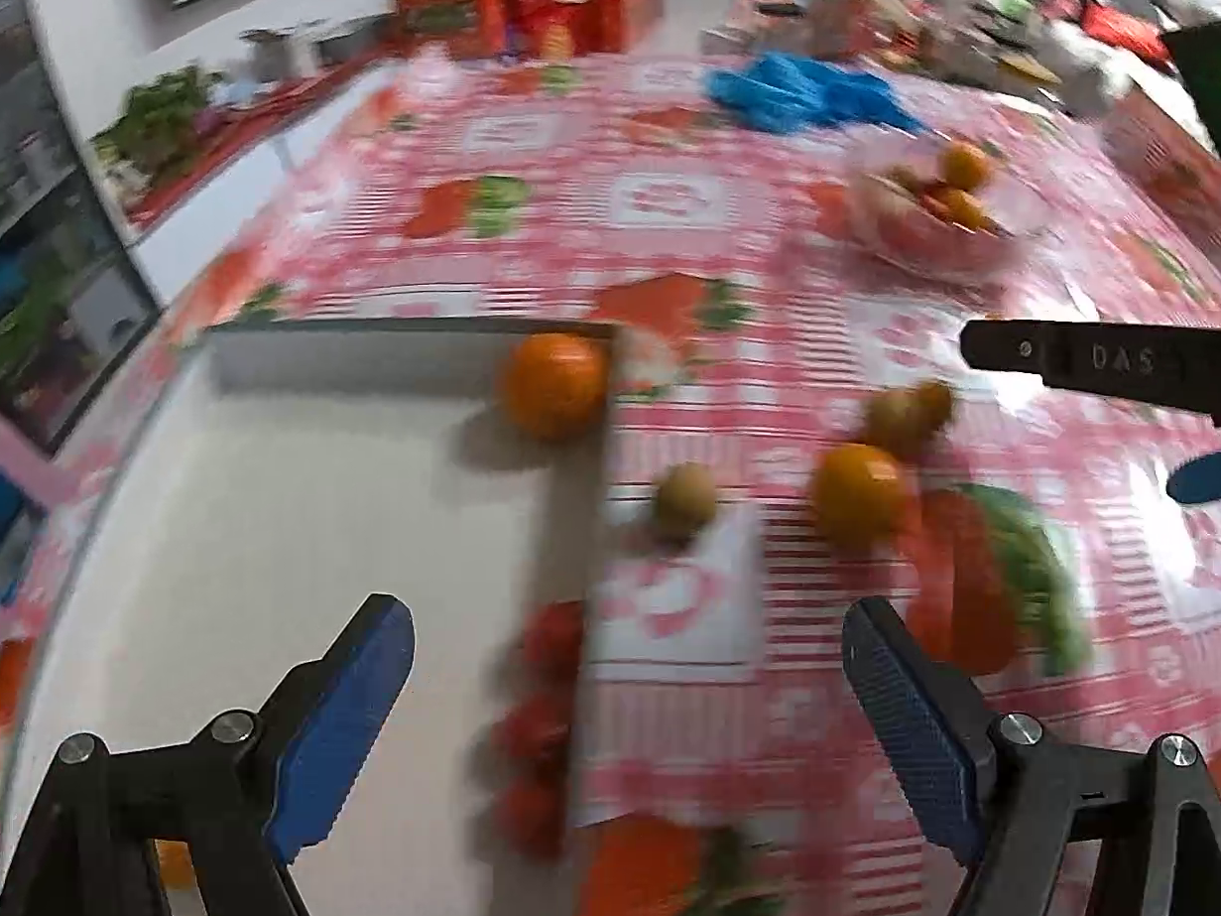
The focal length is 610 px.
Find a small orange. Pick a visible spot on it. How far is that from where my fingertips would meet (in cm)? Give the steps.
Where the fingertips would meet: at (624, 594), depth ~ 13.1 cm
Small orange: at (550, 389), depth ~ 21.6 cm
Ahead = object depth - fingertip depth = 21.6 - 13.1 = 8.5 cm
Right of the fingertips ~ -2.6 cm
Down from the fingertips ~ -5.1 cm
Distance = sqrt(ahead**2 + right**2 + down**2) = sqrt(8.5**2 + (-2.6)**2 + (-5.1)**2) = 10.2 cm
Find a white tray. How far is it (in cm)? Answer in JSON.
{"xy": [319, 465], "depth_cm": 23.4}
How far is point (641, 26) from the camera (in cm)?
238.0
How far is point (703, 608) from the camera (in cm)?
19.5
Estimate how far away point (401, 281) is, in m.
0.32
